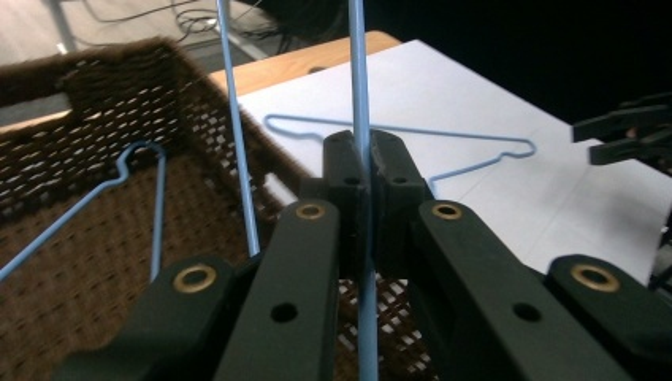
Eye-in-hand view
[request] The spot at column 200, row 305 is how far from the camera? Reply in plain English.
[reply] 57 mm or so.
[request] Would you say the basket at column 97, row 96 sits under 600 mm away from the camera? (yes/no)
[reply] Yes.
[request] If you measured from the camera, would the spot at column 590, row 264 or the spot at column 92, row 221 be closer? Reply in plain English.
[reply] Looks like the spot at column 590, row 264.
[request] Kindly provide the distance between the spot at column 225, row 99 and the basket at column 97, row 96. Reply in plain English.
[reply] Straight line: 117 mm.
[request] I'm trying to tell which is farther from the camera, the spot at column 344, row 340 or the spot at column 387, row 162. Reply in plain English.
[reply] Probably the spot at column 344, row 340.
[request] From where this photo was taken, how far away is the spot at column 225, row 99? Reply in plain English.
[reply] It's 269 mm away.
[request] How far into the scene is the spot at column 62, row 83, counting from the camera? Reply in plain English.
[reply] The depth is 263 mm.
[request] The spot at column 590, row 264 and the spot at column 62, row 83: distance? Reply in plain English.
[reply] approx 341 mm
